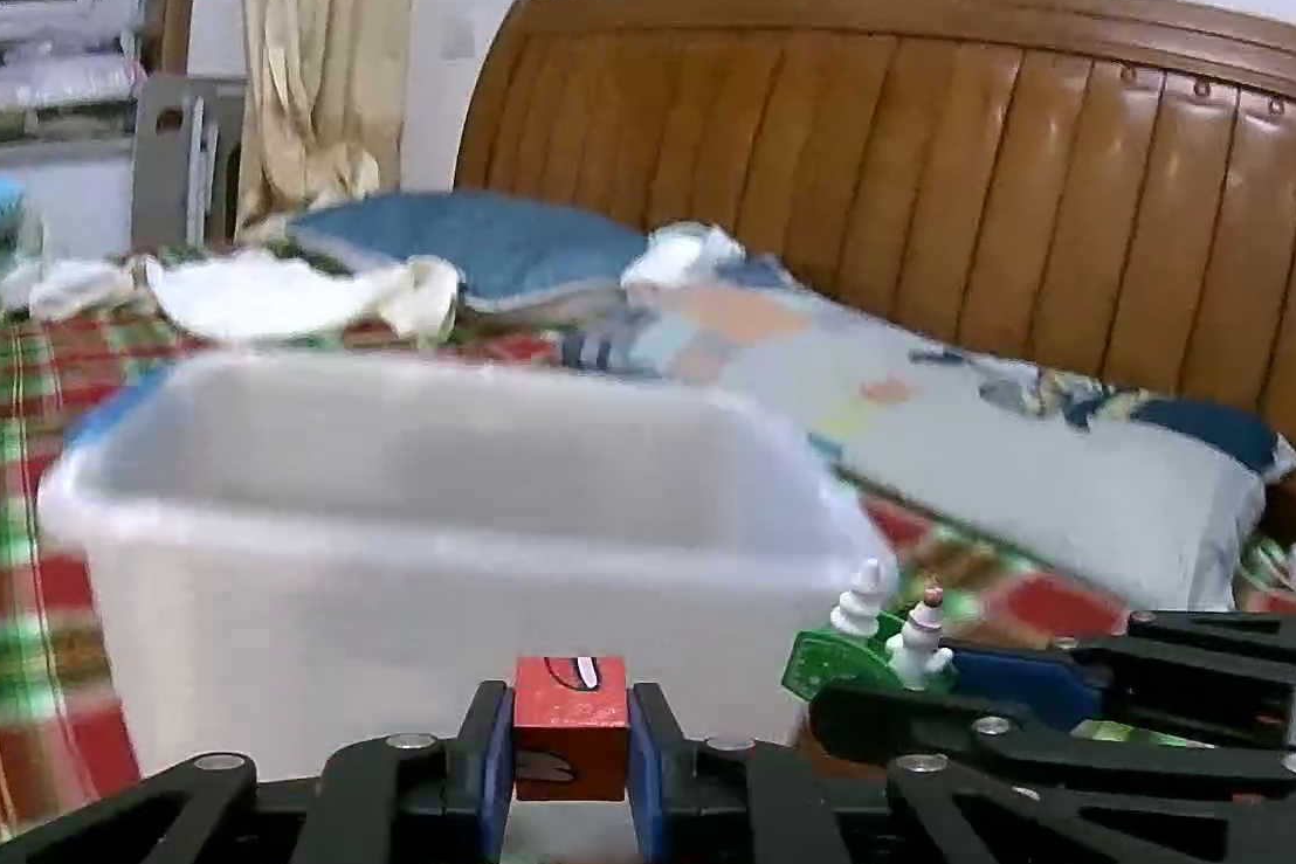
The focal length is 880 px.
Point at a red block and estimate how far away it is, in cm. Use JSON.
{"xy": [571, 700], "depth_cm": 14.0}
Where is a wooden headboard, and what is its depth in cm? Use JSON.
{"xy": [1156, 194], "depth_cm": 74.3}
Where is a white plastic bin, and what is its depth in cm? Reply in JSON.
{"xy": [318, 548], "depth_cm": 23.2}
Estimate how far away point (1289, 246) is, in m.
0.633
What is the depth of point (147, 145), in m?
1.791
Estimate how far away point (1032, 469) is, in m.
0.615
